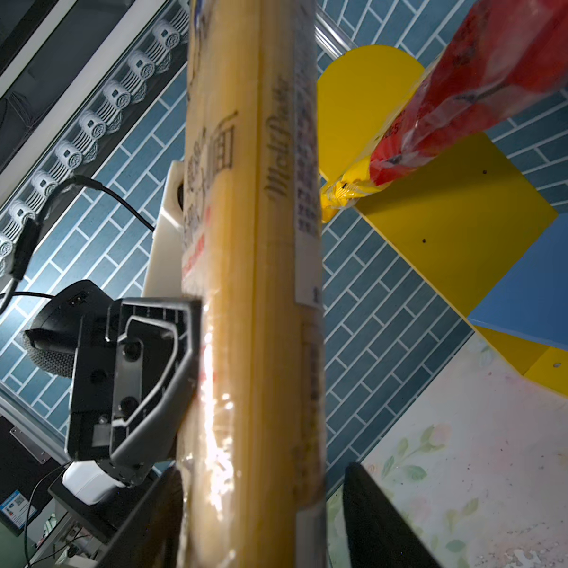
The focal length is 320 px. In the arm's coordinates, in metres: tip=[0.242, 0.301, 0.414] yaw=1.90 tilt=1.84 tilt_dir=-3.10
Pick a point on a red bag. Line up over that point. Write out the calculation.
Red bag: at (519, 44)
Where the gripper would land: (253, 478)
Offset right in the image ≈ 0.143 m
Offset up in the image ≈ 0.009 m
Image right, in the arm's axes = (cos(yaw), sin(yaw)) = (cos(1.90), sin(1.90)) = (-0.323, 0.946)
Image up, in the arm's axes = (-sin(yaw), cos(yaw)) = (-0.946, -0.323)
Move = offset right · image right + offset up · image up = 0.143 · (-0.323, 0.946) + 0.009 · (-0.946, -0.323) = (-0.055, 0.132) m
New position = tip + move = (0.242, 0.301) + (-0.055, 0.132) = (0.187, 0.433) m
Distance to move = √((-0.055)² + 0.132²) = 0.143 m
Already lined up (within 0.02 m)? 0.143 ≥ 0.02, so no
